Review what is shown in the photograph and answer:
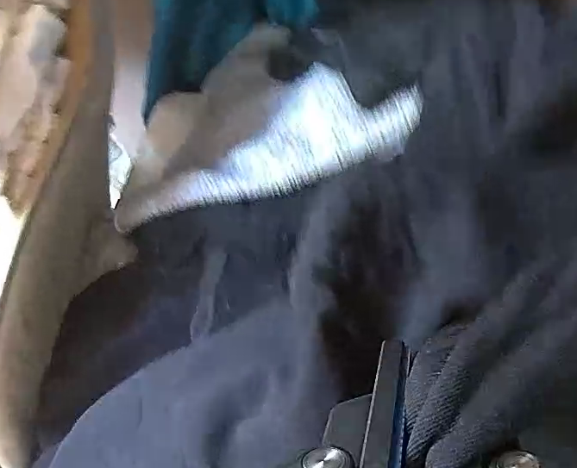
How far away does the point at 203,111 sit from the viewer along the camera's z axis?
0.42 m

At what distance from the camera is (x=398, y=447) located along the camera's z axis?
0.08 m

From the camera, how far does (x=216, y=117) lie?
0.41 metres

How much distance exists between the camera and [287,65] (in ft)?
1.31

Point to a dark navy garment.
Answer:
(506, 172)

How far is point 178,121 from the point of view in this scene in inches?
17.00

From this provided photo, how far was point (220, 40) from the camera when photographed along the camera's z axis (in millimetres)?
460
